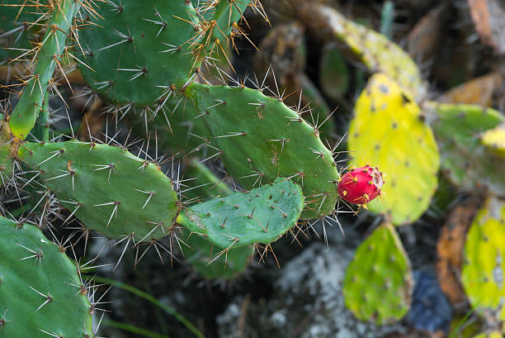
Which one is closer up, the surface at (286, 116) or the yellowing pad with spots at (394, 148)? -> the surface at (286, 116)
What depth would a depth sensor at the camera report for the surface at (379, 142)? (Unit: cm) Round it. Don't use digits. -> one hundred five centimetres
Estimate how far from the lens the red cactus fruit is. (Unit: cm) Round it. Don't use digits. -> seventy-one centimetres
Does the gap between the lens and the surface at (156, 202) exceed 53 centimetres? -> yes
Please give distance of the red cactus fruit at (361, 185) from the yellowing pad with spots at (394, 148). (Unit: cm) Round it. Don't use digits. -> thirty-seven centimetres
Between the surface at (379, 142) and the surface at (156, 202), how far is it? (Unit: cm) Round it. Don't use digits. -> forty-four centimetres
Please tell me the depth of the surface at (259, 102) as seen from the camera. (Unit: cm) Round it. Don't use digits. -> seventy-five centimetres
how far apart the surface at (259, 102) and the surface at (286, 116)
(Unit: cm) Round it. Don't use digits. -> three centimetres
